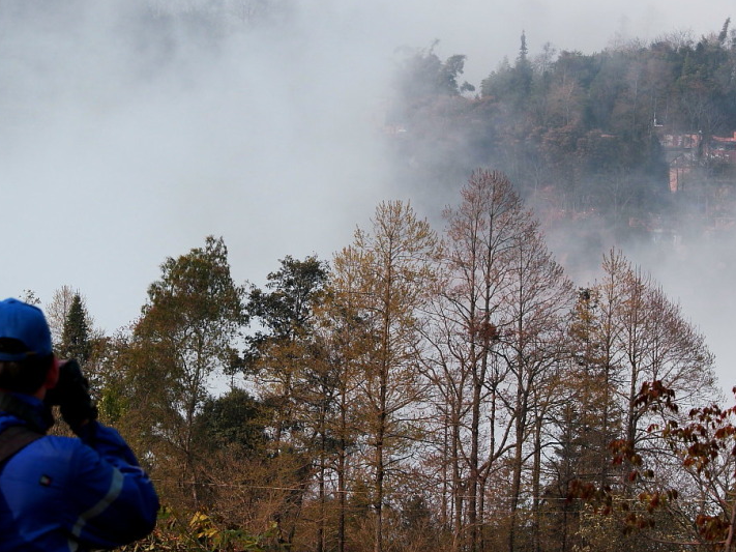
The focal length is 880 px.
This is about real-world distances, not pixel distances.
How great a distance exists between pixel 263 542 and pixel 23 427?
439cm

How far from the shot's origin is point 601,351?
3549 centimetres

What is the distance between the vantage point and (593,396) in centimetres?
3202

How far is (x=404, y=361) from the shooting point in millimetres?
28378

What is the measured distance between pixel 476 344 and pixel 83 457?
1258 inches

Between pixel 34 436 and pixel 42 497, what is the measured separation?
0.55 feet

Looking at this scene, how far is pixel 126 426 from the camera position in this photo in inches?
1247

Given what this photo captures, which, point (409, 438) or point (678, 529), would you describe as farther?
point (409, 438)

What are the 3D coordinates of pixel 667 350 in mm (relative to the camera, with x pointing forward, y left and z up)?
(35572, -11961, -2992)

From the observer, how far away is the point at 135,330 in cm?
3539

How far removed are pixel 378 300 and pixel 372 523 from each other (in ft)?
23.3

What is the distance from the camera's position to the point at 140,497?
7.91 feet

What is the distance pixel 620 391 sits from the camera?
112 ft

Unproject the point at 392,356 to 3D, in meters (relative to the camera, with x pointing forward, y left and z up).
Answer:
(28.21, -0.79, -2.60)

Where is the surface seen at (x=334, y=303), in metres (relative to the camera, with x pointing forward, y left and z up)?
(28.99, 1.10, -0.93)

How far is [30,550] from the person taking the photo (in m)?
2.26

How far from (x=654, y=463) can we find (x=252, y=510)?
12737 mm

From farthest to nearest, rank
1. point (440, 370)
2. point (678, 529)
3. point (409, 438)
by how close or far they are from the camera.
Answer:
point (440, 370) > point (409, 438) > point (678, 529)

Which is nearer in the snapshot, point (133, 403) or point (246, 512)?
point (246, 512)

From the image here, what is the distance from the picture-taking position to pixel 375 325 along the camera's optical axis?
2896 centimetres

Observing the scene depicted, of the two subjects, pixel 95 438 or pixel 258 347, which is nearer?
pixel 95 438

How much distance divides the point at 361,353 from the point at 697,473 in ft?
70.7

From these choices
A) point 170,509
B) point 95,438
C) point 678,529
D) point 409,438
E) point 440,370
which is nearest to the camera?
point 95,438
